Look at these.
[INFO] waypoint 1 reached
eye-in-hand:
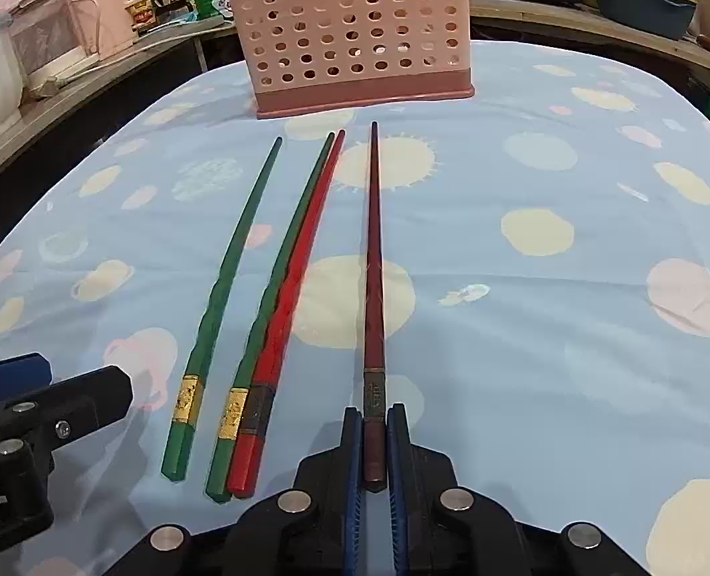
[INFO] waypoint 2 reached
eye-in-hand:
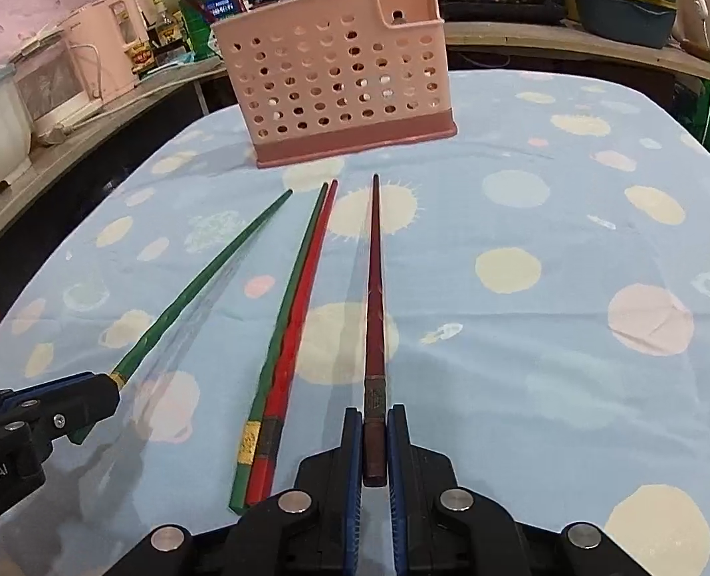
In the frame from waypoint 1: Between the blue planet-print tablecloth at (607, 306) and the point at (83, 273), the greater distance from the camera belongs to the point at (83, 273).
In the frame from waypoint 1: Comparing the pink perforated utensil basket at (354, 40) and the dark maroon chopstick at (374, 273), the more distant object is the pink perforated utensil basket.
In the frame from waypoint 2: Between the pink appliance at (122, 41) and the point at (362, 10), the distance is 747 mm.
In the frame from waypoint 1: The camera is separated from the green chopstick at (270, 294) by 172 mm.
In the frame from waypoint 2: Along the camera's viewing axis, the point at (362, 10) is 266 mm out.
